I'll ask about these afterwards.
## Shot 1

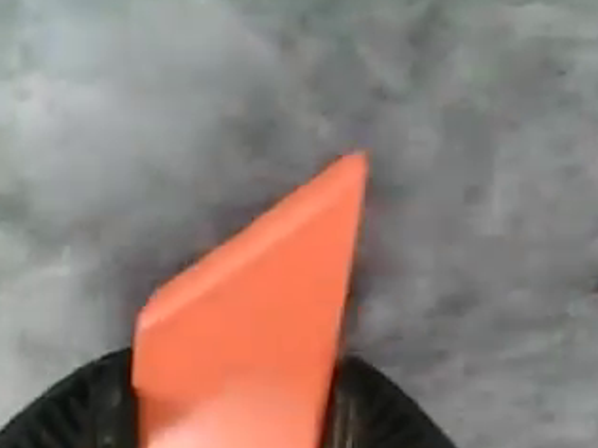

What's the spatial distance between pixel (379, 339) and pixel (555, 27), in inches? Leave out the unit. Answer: 2
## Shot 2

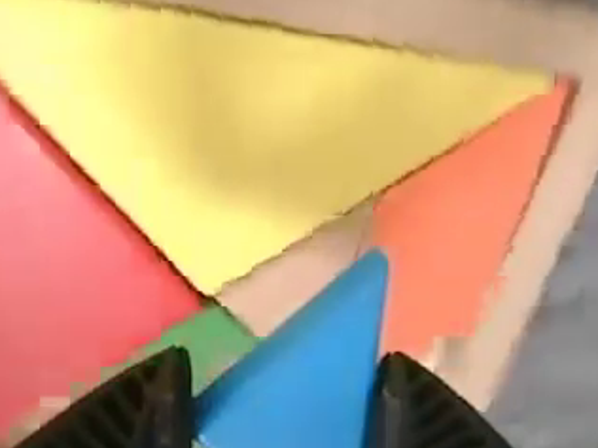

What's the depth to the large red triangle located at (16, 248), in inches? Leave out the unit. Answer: 6
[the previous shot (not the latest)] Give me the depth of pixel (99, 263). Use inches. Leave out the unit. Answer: 4
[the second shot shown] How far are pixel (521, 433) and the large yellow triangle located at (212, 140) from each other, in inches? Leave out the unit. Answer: 4
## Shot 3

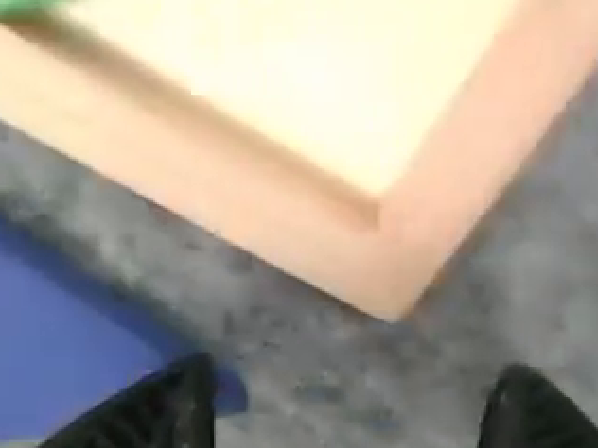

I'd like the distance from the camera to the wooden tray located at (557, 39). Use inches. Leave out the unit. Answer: 4
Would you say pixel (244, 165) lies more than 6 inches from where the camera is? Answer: No.
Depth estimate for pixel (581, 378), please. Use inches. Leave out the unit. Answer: 5
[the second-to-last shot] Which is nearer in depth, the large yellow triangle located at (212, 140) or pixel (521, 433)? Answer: large yellow triangle located at (212, 140)
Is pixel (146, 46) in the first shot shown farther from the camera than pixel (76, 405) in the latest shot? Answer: No.
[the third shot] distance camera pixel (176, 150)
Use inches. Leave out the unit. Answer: 4
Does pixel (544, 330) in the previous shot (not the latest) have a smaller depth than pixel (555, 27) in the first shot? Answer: No.
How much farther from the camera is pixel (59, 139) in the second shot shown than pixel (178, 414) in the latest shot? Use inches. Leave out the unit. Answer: 1
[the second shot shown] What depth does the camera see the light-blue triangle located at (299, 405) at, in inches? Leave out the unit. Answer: 5
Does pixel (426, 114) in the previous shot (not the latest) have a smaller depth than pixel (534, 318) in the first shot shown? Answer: No.
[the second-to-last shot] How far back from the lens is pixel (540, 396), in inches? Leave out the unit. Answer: 7
